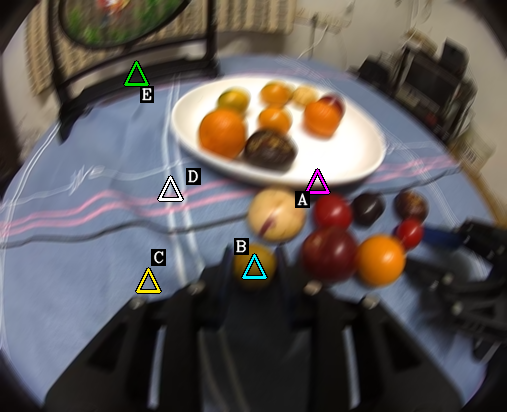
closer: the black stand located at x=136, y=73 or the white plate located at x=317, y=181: The white plate
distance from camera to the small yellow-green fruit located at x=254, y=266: 102 mm
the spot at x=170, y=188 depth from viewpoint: 164 mm
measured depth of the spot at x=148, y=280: 111 mm
